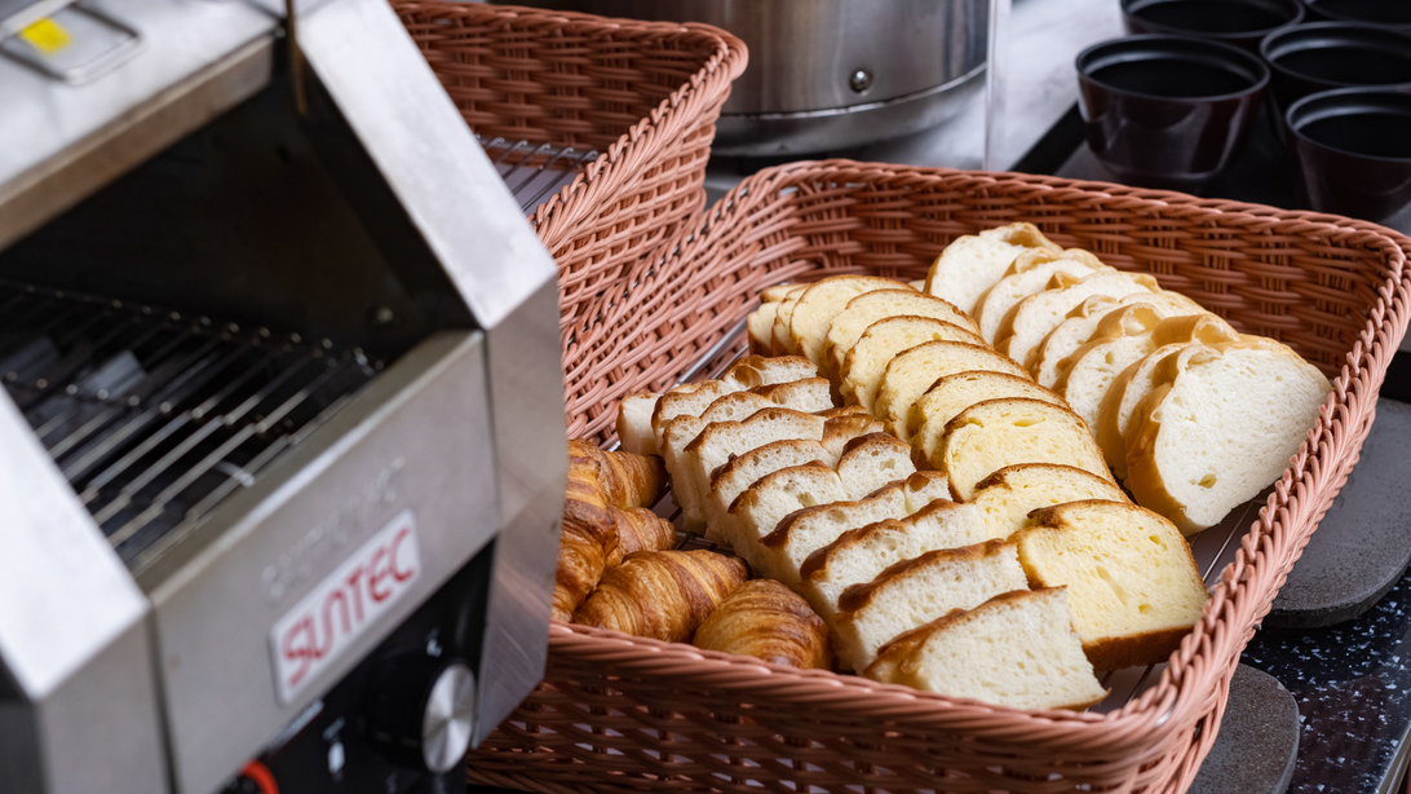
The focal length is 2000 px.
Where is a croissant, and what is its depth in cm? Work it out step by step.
Pixel: (662, 592)
Endpoints: (573, 616), (748, 570)
Span in pixels = sqrt((748 - 573)^2 + (616 - 570)^2) = 181 px
True span ≈ 8.6 cm
Depth = focal length * true span / span in pixels = 2000 * 8.6 / 181 = 95.0 cm
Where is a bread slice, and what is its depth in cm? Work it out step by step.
Pixel: (996, 656)
Endpoints: (877, 656), (1089, 665)
Span in pixels = sqrt((1089 - 877)^2 + (665 - 656)^2) = 212 px
True span ≈ 9.6 cm
Depth = focal length * true span / span in pixels = 2000 * 9.6 / 212 = 90.6 cm
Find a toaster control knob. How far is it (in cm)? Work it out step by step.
Pixel: (424, 714)
Endpoints: (399, 763), (447, 660)
Span in pixels = sqrt((447 - 399)^2 + (763 - 660)^2) = 114 px
True span ≈ 4.0 cm
Depth = focal length * true span / span in pixels = 2000 * 4.0 / 114 = 70.2 cm
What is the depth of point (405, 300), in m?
0.69
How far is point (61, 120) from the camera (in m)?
0.62
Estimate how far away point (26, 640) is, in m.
0.58
